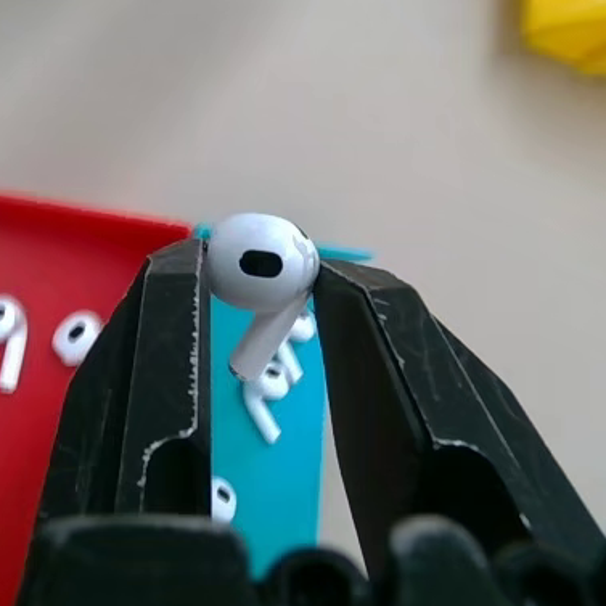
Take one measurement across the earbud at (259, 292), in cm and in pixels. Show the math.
Physical size ≈ 1.4 cm
Endpoints: (227, 301), (314, 279)
Apparent size = √((314 - 227)² + (301 - 279)²) = 90 px
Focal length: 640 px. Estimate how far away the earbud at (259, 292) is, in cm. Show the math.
Depth = focal length · physical size / apparent size = 640 · 1.4 / 90 = 10.0 cm
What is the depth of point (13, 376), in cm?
20.9
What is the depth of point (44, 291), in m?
0.221
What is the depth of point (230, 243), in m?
0.098
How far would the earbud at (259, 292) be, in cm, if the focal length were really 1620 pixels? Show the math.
Depth = focal length · physical size / apparent size = 1620 · 1.4 / 90 = 25.2 cm
